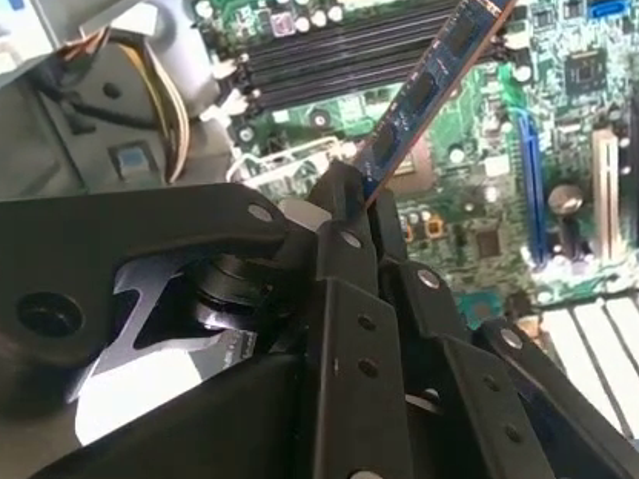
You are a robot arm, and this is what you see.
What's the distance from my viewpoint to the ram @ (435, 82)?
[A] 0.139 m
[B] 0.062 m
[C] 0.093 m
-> [A]
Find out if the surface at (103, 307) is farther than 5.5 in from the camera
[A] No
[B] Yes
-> [A]
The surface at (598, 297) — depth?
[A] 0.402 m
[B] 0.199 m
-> [A]
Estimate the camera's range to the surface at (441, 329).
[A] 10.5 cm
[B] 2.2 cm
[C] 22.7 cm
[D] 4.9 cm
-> [A]
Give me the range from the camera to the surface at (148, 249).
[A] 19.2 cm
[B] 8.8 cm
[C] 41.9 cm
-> [B]
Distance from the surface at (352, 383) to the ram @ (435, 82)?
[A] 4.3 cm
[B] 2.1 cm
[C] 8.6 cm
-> [C]
